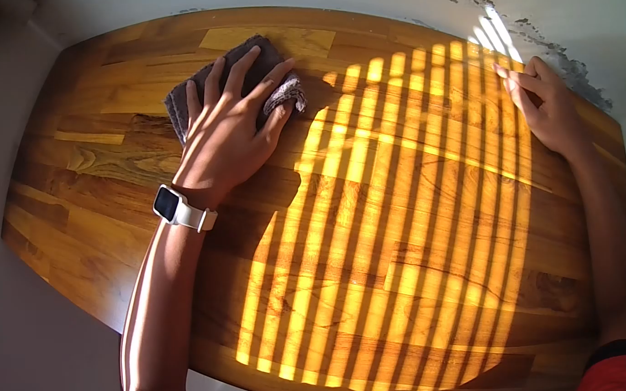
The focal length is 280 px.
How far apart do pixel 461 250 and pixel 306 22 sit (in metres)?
0.342

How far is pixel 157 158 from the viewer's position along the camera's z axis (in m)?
0.314

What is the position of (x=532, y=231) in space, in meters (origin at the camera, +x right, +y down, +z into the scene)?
(0.251, 0.034, 0.249)

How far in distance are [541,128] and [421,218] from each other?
196mm

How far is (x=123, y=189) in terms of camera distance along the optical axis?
0.313 meters

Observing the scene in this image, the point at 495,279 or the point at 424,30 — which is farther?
the point at 424,30

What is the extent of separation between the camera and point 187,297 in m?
0.245

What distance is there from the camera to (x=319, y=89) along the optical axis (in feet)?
1.010

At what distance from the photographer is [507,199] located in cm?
26.0

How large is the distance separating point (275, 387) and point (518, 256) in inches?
11.91

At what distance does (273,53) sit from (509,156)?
0.996ft

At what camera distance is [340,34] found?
1.059 feet

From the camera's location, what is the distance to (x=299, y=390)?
24.2 centimetres

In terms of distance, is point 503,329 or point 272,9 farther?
point 272,9

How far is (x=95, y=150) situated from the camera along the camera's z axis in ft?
1.097

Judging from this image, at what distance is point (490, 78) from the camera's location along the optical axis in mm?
292

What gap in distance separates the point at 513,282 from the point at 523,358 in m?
0.098

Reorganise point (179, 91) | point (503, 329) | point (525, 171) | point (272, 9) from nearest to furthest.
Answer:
point (503, 329), point (525, 171), point (179, 91), point (272, 9)

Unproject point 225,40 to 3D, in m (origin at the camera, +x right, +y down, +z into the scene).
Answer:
(-0.125, -0.220, 0.340)

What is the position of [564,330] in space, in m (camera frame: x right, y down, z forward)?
(0.314, 0.159, 0.215)

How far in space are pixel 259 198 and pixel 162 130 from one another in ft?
0.560

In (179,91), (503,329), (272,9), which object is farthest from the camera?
(272,9)

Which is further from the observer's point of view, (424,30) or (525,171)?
(424,30)
